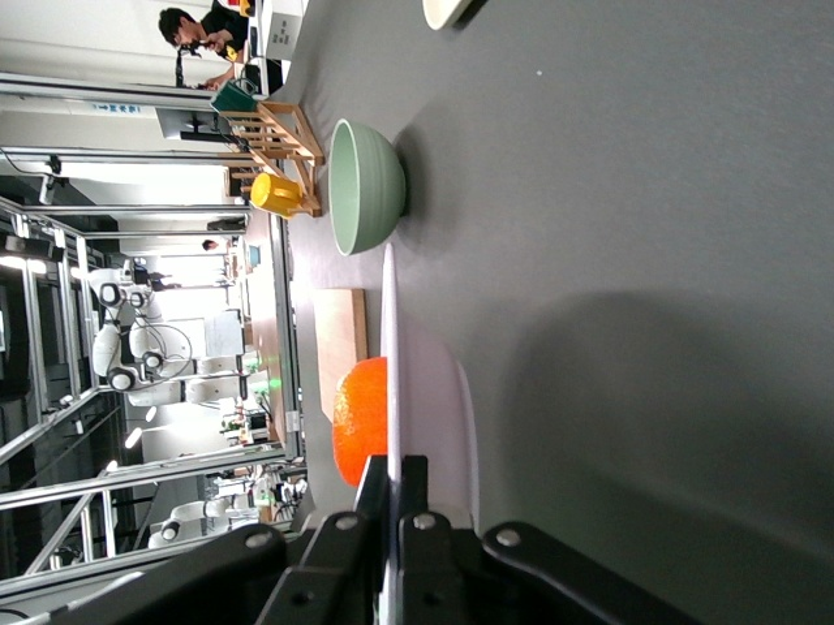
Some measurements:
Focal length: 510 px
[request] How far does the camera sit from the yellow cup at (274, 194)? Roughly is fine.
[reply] 35 inches
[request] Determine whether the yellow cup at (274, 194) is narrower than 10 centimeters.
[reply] yes
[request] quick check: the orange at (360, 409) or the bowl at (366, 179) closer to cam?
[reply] the orange
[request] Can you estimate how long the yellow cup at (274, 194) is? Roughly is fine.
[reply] 4 inches
